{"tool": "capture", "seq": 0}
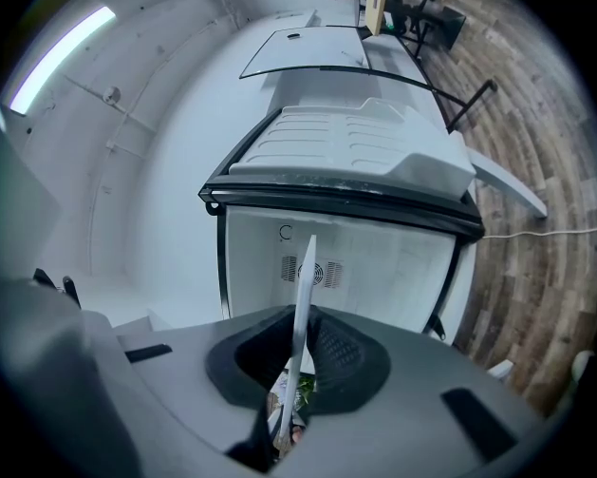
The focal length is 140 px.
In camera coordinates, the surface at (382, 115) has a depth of 29.2cm.
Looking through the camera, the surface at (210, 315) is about 72.9cm away.
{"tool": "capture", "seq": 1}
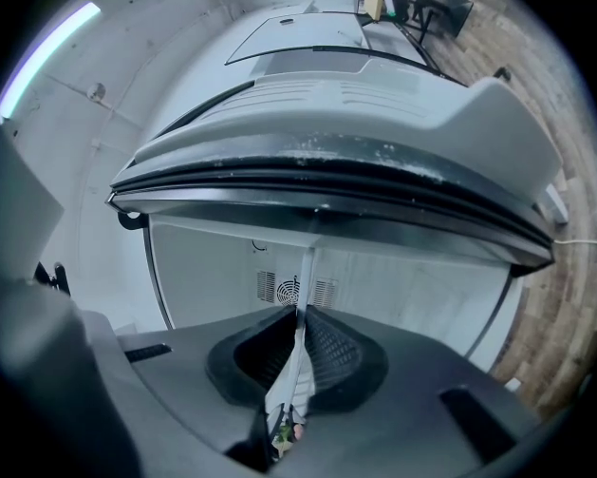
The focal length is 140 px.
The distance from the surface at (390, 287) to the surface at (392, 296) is 2.1cm.
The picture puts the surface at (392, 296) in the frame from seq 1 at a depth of 27.1cm.
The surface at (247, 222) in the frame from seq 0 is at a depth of 29.5cm.
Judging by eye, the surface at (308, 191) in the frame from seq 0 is 16.7cm from the camera.
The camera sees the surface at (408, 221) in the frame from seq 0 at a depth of 16.1cm.
